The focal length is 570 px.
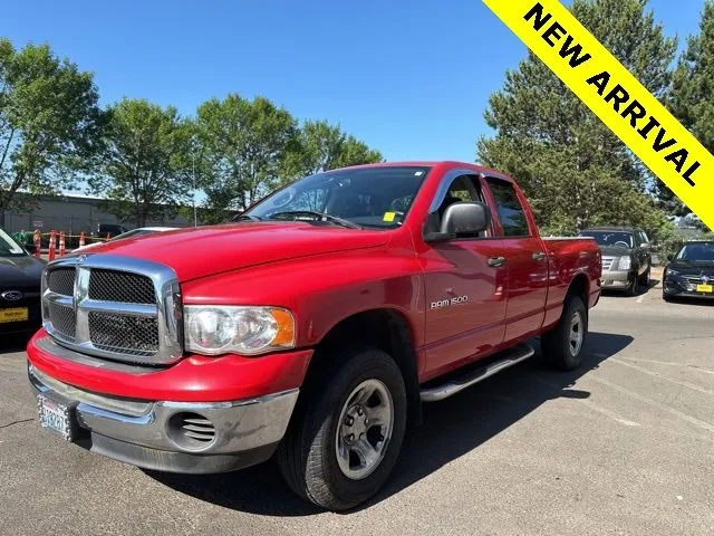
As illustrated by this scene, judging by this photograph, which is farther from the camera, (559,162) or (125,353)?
(559,162)

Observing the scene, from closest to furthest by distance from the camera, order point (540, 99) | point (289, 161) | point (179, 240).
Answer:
point (179, 240) < point (540, 99) < point (289, 161)

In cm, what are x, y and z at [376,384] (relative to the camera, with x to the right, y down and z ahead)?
(10, 62, 304)

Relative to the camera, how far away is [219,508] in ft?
9.77

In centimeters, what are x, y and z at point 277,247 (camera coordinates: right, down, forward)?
(-40, -10, 287)

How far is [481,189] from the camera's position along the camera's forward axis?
4.55 meters

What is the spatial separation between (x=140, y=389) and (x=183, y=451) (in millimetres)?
330

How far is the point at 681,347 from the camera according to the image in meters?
7.62

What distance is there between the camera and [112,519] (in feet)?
9.29

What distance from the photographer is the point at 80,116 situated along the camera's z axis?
31.4 metres

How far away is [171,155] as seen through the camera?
38344mm

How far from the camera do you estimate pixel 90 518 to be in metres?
2.84

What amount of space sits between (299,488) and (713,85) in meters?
31.8

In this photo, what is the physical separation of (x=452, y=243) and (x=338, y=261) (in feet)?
3.46

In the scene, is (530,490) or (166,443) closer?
(166,443)

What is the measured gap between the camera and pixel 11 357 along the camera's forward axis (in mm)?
6082

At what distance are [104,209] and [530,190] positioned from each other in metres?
28.7

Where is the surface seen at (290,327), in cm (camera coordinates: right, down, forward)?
(-30, 27, 254)

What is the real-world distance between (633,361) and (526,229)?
2.79 metres

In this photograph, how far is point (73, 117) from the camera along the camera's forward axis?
30469 millimetres

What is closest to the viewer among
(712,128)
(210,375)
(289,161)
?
(210,375)

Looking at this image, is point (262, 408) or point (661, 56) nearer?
point (262, 408)

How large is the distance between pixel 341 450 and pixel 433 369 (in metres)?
0.94
